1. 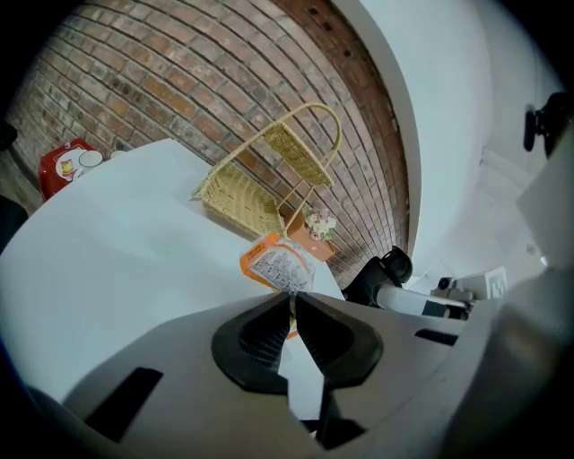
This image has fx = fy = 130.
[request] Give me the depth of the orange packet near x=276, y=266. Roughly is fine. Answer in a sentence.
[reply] Seen from the camera, the orange packet near x=276, y=266 lies at a depth of 4 inches.
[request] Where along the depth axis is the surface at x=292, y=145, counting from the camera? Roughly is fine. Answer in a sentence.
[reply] The surface at x=292, y=145 sits 8 inches from the camera.
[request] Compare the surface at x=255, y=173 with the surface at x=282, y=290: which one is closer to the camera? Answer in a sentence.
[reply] Between the surface at x=255, y=173 and the surface at x=282, y=290, the one more in the foreground is the surface at x=282, y=290.
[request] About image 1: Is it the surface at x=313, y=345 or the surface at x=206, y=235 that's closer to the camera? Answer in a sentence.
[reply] Of the surface at x=313, y=345 and the surface at x=206, y=235, the one in front from the camera's view is the surface at x=313, y=345.
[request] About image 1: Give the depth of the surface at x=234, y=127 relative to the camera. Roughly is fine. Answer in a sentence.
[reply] The surface at x=234, y=127 has a depth from the camera of 14 inches.
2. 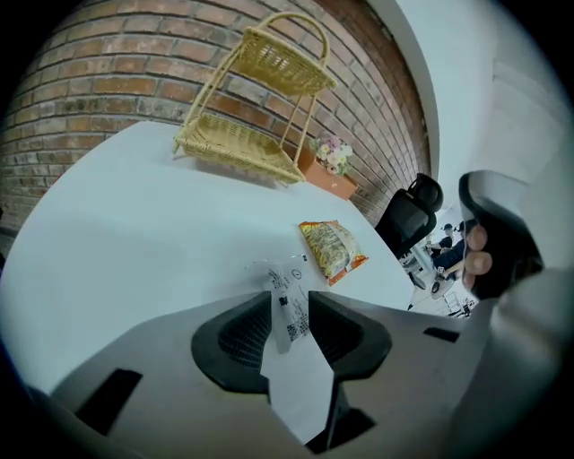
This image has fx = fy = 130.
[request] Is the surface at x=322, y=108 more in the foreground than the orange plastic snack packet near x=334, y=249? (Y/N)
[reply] N.
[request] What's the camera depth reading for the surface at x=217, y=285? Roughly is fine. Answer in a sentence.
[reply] From the look of it, the surface at x=217, y=285 is 4 inches from the camera.
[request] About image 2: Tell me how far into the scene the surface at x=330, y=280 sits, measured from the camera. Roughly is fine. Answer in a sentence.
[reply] The camera is separated from the surface at x=330, y=280 by 7 inches.
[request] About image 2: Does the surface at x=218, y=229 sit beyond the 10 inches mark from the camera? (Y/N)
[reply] N.
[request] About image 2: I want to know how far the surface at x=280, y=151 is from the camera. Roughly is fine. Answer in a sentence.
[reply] The distance from the camera to the surface at x=280, y=151 is 13 inches.
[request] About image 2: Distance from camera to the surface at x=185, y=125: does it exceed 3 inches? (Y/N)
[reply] Y.
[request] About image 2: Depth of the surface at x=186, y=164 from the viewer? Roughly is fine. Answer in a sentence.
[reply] The surface at x=186, y=164 lies at roughly 7 inches from the camera.
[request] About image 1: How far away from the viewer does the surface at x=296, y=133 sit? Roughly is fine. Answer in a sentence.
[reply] In camera coordinates, the surface at x=296, y=133 has a depth of 16 inches.
